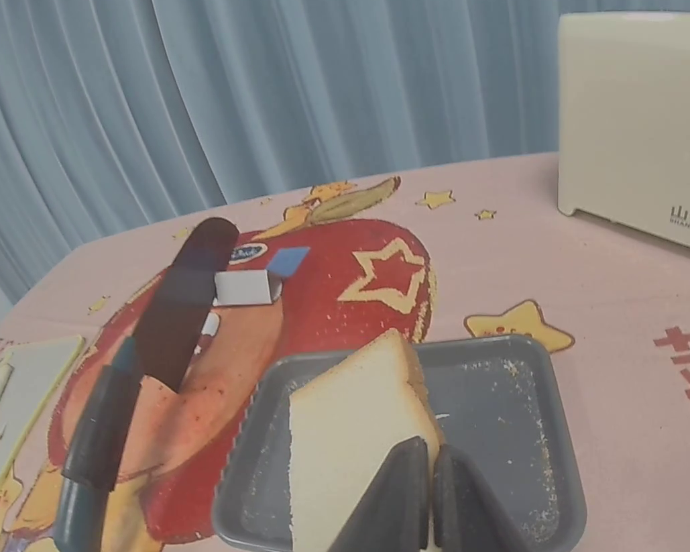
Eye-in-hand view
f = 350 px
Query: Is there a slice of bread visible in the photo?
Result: Yes, a slice of bread is visible.
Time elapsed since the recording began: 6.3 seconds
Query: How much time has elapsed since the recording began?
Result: 6.3 seconds
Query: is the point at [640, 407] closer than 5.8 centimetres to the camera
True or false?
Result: False
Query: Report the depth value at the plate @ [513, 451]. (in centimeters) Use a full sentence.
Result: The distance between the lens and the plate @ [513, 451] is 12.5 centimetres.
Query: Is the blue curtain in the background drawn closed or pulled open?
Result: Drawn closed
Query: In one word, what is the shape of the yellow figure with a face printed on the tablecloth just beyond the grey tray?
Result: Star
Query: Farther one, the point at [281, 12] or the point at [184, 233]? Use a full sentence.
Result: In this photo, of the point at [281, 12] and the point at [184, 233], the more distant one is the point at [281, 12].
